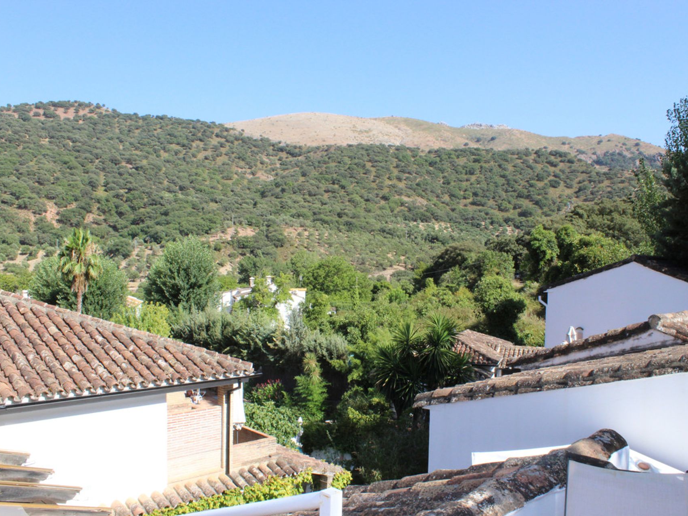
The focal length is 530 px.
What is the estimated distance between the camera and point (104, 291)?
25.1 metres

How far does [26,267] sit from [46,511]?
1942 inches

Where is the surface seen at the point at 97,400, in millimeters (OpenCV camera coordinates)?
(-3876, 2245, 8504)

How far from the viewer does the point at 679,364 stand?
428 centimetres

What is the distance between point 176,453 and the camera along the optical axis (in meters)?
9.95

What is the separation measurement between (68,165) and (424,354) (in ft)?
207

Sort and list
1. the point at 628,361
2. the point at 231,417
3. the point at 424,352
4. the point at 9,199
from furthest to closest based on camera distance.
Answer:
the point at 9,199
the point at 424,352
the point at 231,417
the point at 628,361

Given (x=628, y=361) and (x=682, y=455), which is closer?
(x=682, y=455)

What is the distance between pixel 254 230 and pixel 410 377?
152ft

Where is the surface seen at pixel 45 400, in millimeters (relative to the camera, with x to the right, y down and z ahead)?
(-4332, 2069, 7854)

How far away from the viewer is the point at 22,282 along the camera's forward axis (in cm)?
4049

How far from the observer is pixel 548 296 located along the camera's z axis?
53.3 ft

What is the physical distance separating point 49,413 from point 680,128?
17.0 m

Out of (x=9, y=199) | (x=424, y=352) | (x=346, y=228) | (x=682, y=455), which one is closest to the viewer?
(x=682, y=455)

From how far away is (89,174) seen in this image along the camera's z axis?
64263mm

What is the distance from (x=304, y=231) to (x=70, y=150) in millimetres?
33877

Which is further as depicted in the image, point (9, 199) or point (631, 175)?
point (631, 175)

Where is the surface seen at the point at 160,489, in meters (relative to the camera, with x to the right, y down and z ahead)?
(-3.15, 3.98, 9.23)

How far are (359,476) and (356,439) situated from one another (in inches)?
71.6

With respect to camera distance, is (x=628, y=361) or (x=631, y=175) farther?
(x=631, y=175)

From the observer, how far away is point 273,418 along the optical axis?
1613cm

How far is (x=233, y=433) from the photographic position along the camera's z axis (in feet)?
44.2

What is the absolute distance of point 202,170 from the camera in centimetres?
7515
